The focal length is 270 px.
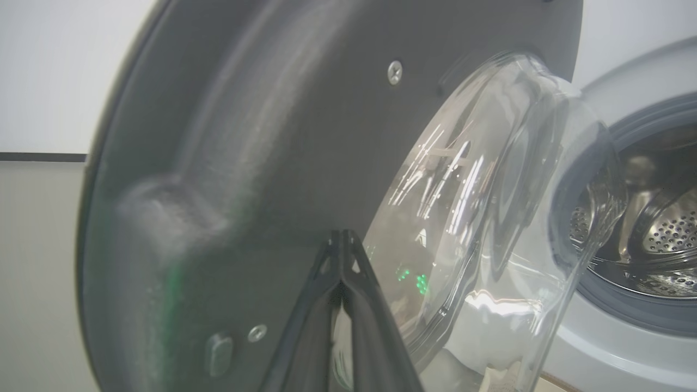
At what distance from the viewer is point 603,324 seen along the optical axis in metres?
0.40

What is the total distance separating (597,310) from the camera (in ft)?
1.30

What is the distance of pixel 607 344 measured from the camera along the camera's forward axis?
0.39m

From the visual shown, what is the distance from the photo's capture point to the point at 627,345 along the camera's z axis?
1.243 feet

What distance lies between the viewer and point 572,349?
0.42 meters

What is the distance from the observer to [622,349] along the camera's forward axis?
382mm

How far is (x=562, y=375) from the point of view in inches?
17.55

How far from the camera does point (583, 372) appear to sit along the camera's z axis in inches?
16.66
